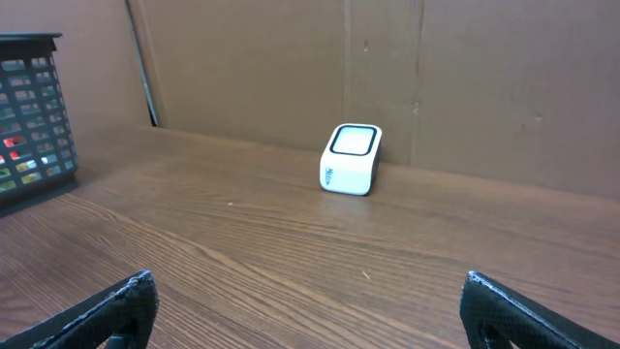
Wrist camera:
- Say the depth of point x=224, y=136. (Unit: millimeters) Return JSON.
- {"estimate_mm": 908}
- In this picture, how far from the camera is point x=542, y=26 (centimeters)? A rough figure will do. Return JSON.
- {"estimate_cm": 45}
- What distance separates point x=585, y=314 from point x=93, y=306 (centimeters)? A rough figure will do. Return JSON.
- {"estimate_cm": 40}
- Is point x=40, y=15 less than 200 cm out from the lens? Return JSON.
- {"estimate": true}
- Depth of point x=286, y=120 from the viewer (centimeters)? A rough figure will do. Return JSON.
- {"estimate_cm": 76}
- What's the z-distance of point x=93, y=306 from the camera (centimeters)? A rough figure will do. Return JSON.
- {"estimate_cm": 7}
